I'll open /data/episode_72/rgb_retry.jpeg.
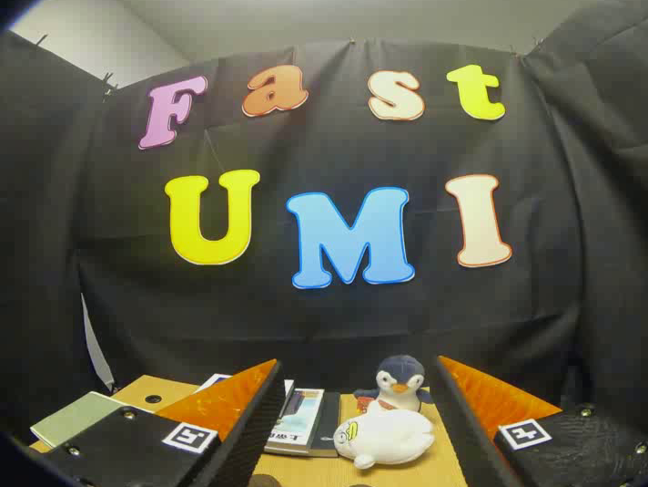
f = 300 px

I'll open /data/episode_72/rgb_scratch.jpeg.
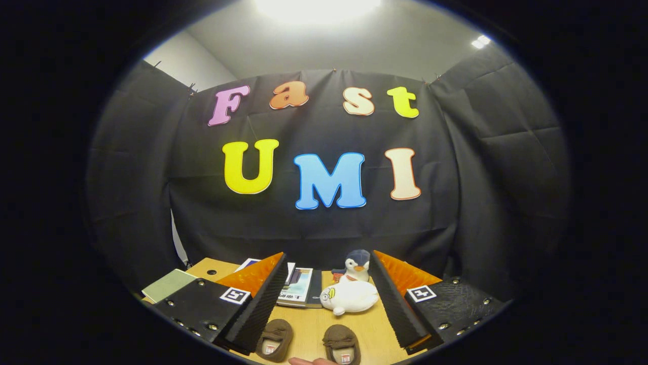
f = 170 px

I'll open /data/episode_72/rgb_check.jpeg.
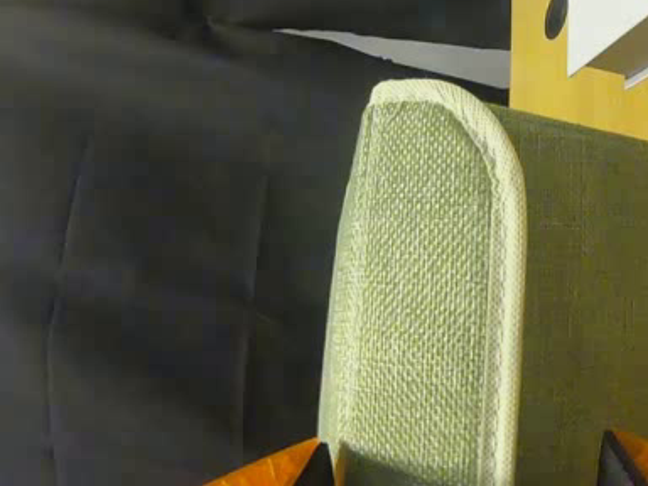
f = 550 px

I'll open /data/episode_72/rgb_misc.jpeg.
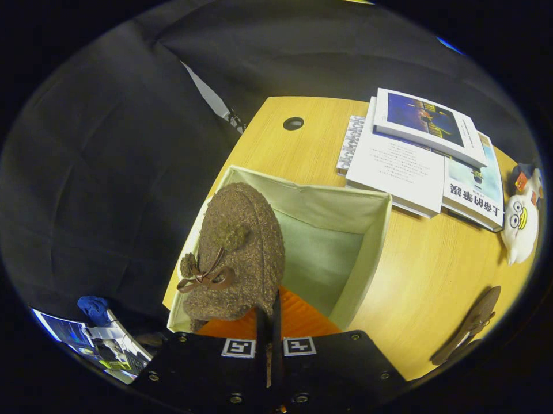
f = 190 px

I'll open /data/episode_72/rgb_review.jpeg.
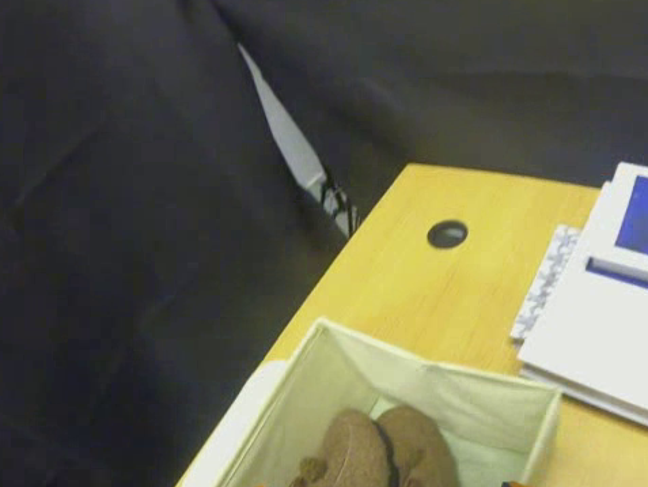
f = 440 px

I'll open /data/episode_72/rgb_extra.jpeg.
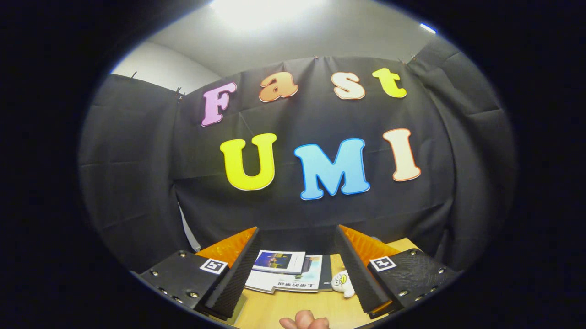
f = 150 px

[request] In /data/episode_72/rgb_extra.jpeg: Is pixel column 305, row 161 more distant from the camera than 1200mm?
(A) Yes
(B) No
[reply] B
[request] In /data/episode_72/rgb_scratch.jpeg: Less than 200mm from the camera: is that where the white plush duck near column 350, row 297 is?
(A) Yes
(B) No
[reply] B
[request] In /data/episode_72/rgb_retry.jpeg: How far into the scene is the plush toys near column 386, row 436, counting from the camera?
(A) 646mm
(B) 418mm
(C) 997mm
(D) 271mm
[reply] B
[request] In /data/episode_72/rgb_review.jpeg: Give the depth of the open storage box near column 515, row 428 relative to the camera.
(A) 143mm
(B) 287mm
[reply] B
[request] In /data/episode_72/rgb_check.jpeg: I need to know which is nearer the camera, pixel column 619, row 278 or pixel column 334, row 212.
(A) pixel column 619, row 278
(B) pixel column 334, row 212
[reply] A
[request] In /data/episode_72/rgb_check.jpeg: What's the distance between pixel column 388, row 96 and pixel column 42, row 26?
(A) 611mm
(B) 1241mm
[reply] B
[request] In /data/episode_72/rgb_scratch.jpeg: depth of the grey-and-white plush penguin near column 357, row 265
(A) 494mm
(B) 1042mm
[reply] A
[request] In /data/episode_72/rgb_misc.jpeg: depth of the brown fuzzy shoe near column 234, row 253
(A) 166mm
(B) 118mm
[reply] B
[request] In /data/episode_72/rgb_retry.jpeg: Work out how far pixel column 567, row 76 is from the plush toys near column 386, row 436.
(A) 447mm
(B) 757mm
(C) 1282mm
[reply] C
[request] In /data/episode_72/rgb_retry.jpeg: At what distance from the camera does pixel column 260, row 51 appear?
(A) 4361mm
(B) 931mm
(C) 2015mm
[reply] B
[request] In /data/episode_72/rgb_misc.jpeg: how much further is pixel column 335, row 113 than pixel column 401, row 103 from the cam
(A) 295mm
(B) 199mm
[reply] B
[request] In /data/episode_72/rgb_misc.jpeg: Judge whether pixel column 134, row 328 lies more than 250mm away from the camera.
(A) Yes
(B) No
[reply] A
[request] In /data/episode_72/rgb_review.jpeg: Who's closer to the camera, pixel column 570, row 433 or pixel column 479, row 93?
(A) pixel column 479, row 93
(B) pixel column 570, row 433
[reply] B
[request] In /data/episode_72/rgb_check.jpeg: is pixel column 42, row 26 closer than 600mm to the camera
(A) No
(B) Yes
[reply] A
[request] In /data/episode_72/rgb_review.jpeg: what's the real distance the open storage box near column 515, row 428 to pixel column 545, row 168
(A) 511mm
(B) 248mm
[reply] A
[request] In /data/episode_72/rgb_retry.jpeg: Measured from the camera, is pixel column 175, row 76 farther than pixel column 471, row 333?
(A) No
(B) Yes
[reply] B
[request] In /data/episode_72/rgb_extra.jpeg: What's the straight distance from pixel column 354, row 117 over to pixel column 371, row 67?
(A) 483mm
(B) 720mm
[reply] A
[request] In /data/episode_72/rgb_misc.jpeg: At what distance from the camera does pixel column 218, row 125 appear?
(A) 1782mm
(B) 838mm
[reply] B
